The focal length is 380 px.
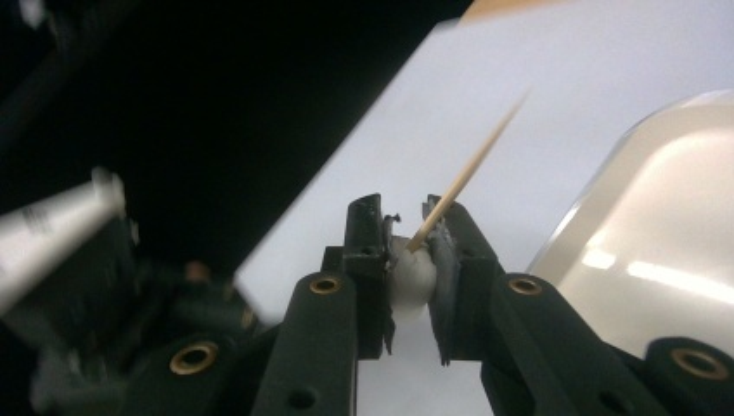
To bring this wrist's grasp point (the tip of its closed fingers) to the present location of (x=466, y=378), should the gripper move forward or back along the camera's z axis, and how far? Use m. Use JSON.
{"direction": "forward", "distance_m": 0.085}

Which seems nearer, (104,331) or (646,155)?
(104,331)

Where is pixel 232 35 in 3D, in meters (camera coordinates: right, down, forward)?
(-0.229, -0.295, 0.641)

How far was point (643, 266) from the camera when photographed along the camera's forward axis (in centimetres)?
17.2

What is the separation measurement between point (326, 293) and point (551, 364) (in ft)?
0.125

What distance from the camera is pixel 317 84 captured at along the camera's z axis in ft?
2.312

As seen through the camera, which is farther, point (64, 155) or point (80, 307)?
point (64, 155)

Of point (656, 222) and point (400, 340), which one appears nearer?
point (656, 222)

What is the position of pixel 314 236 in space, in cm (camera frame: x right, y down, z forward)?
(-5.4, 3.0, 39.5)

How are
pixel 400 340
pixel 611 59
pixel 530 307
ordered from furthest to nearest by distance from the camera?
pixel 611 59, pixel 400 340, pixel 530 307

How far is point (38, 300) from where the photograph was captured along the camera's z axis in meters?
0.130

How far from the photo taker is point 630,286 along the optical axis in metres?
0.171

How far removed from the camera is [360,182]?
0.395 meters

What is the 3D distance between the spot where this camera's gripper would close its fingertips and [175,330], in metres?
0.116

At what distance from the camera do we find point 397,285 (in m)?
0.090

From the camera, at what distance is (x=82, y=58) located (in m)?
0.587

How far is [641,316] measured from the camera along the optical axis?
0.161 meters

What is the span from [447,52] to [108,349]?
42.4 cm

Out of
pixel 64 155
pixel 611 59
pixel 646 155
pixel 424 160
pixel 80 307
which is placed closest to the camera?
pixel 80 307

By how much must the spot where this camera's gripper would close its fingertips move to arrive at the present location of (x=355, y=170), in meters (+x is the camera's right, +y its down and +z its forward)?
(-0.020, -0.047, 0.304)

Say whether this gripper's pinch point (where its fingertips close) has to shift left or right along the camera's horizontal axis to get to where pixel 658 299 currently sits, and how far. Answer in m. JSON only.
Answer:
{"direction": "right", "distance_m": 0.117}

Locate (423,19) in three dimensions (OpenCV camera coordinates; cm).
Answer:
(11.2, -36.8, 73.5)

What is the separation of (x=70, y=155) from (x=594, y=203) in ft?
2.426

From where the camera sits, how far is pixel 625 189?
0.647ft

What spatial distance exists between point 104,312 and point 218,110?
0.571 metres

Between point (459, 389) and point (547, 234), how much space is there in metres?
0.099

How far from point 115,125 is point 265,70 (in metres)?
0.266
